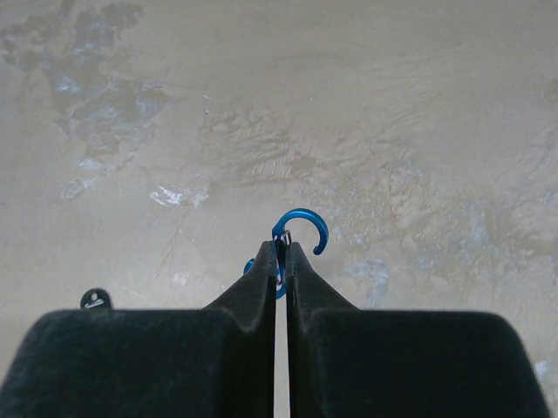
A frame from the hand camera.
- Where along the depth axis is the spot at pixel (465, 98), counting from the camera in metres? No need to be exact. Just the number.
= 0.25
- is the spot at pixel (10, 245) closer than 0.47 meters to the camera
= Yes
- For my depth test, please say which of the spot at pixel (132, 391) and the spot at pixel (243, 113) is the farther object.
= spot at pixel (243, 113)
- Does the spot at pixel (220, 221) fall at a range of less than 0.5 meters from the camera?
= Yes
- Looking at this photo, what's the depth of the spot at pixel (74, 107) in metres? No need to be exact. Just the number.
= 0.28
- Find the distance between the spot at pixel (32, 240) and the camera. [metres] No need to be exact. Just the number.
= 0.27
